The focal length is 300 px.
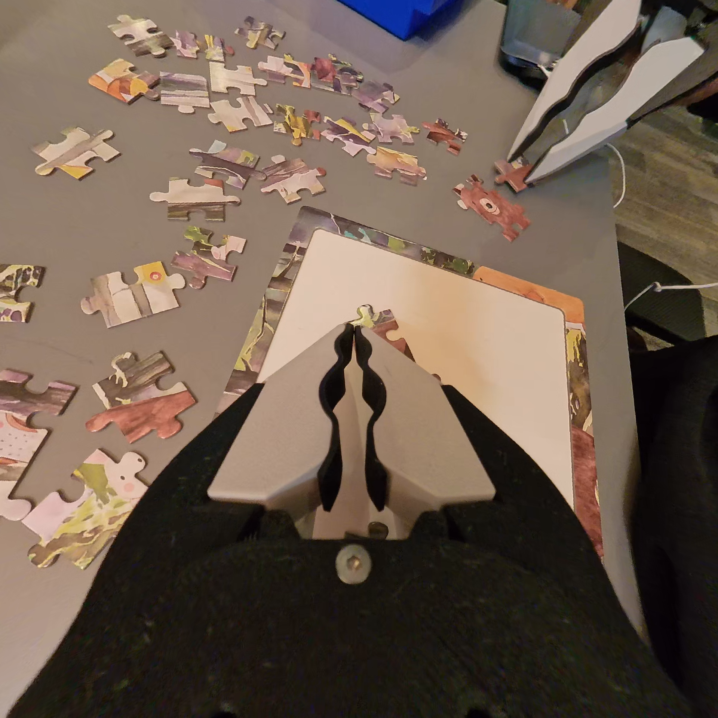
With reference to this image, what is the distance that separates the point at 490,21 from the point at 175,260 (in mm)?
471

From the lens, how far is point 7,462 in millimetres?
124

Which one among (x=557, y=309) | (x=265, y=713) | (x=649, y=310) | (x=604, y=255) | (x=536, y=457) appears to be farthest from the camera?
(x=649, y=310)

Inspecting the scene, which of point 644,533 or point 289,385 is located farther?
point 644,533

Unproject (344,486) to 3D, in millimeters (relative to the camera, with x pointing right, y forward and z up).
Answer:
(-7, 148, -63)

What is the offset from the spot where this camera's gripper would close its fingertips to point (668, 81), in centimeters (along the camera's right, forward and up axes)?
(19.1, 3.4, 15.7)

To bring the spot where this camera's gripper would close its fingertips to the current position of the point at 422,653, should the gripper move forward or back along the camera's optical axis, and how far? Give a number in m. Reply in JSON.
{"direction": "back", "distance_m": 0.111}

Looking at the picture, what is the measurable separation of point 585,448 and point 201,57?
39.2cm

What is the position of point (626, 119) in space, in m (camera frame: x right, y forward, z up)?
(0.180, 0.202, 0.160)

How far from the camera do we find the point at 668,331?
1.072 ft

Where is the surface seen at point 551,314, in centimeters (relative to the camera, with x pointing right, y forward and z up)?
(13.8, 21.6, 3.2)

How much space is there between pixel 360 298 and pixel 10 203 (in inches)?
7.72

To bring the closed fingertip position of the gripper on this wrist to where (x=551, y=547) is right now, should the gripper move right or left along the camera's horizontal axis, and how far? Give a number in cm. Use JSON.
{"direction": "right", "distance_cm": 3.6}

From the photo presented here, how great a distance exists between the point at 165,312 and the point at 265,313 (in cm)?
5.1

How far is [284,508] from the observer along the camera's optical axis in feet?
0.212

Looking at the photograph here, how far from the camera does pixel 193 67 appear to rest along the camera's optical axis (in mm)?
228

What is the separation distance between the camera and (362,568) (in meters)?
0.052

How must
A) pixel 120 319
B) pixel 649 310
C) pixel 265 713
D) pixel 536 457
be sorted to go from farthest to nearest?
pixel 649 310
pixel 536 457
pixel 120 319
pixel 265 713

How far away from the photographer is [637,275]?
13.15 inches

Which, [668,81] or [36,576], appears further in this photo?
[668,81]

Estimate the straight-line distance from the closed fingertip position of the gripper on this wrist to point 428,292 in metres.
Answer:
0.073

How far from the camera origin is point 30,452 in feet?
0.417

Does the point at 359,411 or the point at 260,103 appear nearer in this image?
the point at 359,411

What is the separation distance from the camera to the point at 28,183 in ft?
0.554

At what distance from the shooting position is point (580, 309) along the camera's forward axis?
223 millimetres

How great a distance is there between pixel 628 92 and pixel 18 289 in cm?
37.6

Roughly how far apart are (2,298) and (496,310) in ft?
0.895
